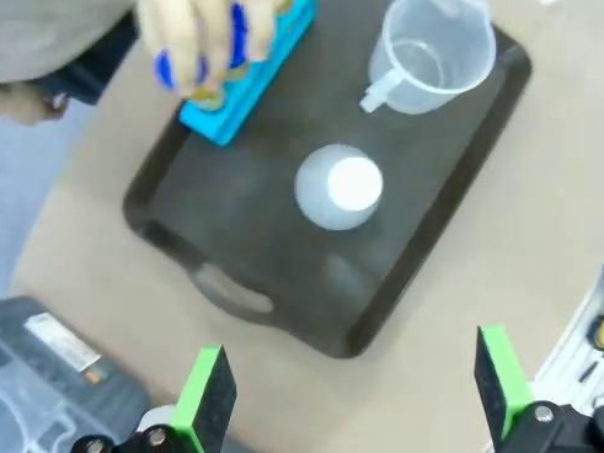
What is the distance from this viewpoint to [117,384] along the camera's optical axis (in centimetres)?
43.0

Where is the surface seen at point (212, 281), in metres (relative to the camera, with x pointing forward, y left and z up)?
(0.439, 0.090, -0.055)

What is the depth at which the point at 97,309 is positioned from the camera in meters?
0.464

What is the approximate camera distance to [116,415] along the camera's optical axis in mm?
376

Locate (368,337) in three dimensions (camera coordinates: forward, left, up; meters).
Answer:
(0.435, -0.066, -0.111)

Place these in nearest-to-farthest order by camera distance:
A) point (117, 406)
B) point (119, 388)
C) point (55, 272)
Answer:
point (117, 406), point (119, 388), point (55, 272)

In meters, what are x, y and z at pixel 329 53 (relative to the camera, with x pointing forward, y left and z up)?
(0.441, -0.028, 0.179)

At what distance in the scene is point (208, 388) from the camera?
122mm

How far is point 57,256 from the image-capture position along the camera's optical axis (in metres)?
0.460

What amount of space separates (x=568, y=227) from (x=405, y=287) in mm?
221

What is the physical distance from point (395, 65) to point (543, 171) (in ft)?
0.806

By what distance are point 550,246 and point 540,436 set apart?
449mm

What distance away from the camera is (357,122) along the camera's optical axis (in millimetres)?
446

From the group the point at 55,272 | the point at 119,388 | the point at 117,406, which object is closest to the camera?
the point at 117,406

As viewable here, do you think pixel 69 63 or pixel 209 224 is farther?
pixel 69 63

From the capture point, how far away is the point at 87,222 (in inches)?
18.02

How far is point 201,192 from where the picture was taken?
45.2 centimetres

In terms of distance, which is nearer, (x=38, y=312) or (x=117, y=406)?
(x=117, y=406)

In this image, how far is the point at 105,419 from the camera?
354 millimetres

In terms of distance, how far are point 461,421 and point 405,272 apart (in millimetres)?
208

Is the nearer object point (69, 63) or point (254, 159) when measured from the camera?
point (254, 159)

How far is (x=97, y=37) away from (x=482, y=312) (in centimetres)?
55.9

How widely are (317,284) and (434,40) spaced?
279mm
